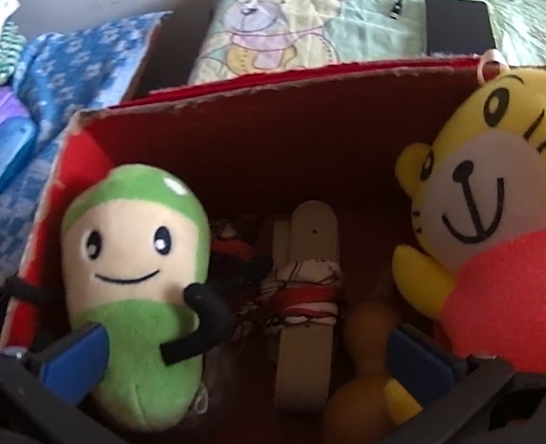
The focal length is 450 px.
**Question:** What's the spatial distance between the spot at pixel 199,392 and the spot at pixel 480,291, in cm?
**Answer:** 14.1

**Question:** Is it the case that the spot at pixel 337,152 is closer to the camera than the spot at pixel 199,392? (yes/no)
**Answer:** No

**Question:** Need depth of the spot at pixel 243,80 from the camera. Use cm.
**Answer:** 24.0

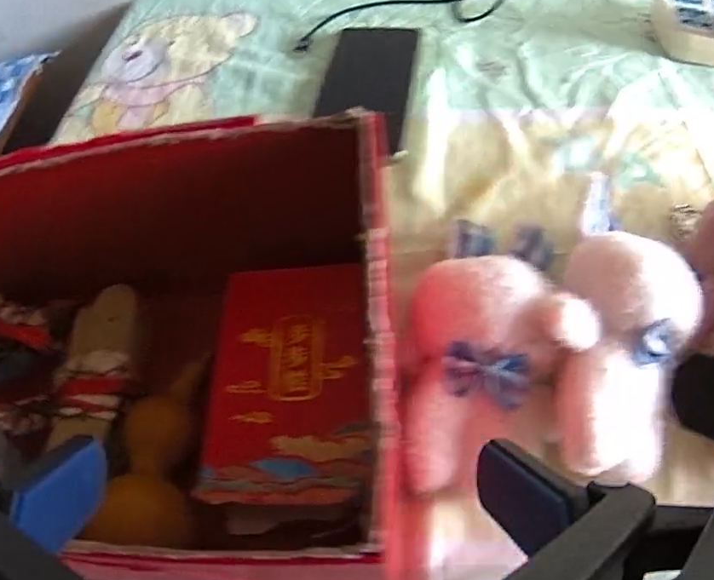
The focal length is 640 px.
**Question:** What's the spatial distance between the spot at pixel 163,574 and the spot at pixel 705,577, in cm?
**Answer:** 18.1

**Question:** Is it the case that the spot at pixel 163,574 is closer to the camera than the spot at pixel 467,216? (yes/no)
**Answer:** Yes

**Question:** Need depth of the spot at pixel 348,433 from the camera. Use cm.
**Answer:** 28.2

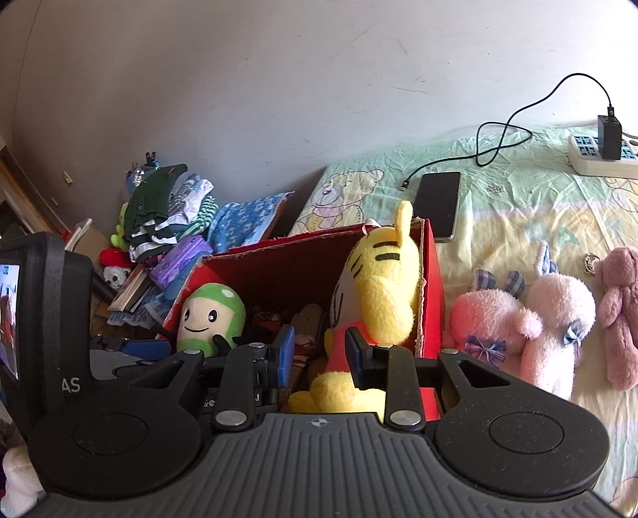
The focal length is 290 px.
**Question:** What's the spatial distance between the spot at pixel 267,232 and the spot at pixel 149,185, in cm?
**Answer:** 38.2

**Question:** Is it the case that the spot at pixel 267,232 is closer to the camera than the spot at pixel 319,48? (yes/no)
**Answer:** No

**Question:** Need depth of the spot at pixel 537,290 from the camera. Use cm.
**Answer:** 22.0

